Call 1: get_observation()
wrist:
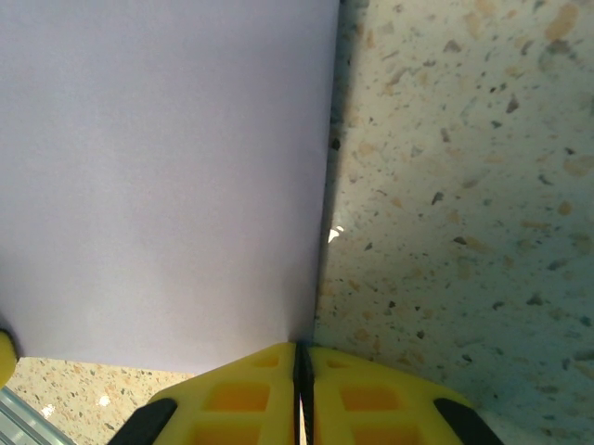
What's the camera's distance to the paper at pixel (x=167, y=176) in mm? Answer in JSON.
{"value_mm": 86}
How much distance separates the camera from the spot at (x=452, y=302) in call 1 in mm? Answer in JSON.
{"value_mm": 71}
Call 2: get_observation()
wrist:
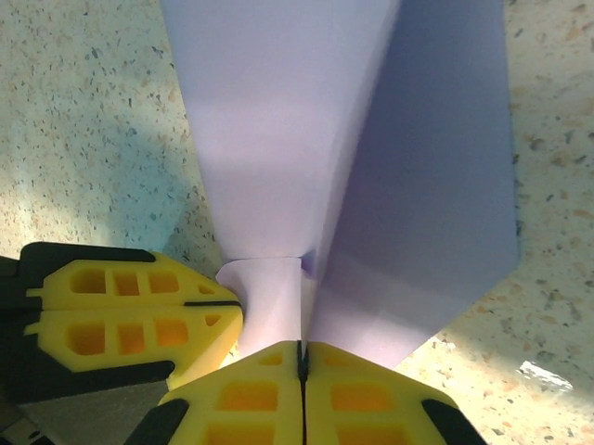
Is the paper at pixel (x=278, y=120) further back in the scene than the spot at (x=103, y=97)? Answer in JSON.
{"value": false}
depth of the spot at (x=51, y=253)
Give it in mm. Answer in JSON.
{"value_mm": 114}
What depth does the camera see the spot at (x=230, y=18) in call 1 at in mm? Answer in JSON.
{"value_mm": 68}
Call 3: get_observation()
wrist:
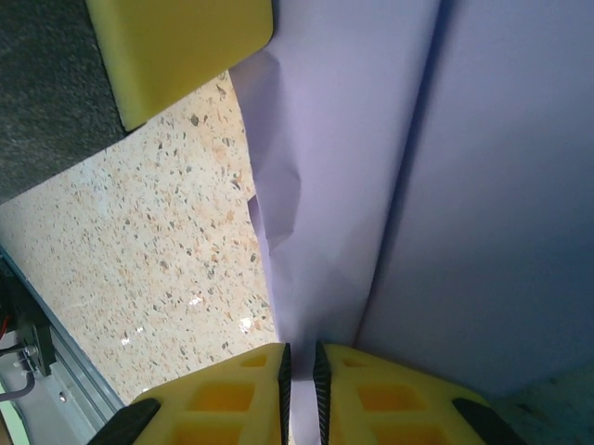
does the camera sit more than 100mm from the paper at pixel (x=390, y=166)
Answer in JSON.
{"value": false}
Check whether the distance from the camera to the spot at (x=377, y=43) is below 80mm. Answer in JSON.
{"value": true}
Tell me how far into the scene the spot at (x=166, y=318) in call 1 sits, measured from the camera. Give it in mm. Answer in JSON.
{"value_mm": 104}
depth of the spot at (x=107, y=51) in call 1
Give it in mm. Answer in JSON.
{"value_mm": 79}
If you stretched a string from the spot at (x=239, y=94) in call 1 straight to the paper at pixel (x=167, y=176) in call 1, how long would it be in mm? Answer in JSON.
{"value_mm": 28}
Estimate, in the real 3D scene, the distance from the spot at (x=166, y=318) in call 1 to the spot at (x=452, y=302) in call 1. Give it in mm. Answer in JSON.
{"value_mm": 77}
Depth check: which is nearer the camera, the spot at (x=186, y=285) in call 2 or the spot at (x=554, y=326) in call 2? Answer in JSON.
{"value": "spot at (x=554, y=326) in call 2"}
